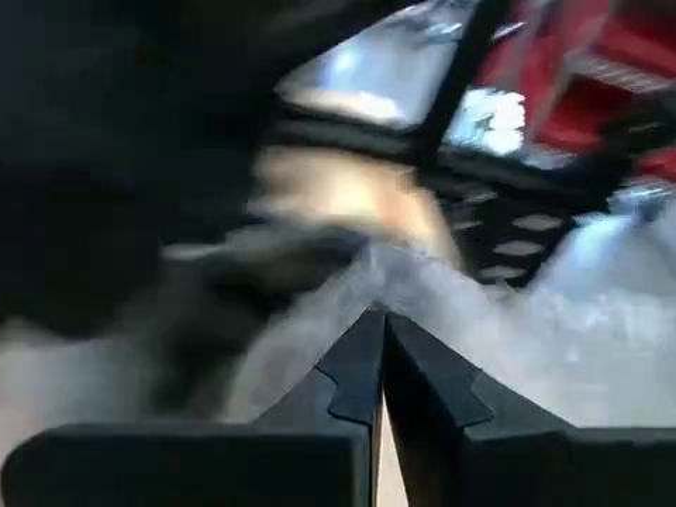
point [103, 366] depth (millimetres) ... 212
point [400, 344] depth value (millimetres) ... 87
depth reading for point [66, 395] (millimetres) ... 200
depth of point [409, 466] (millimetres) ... 80
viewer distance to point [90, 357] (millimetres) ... 214
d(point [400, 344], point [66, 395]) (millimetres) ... 180
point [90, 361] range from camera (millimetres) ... 212
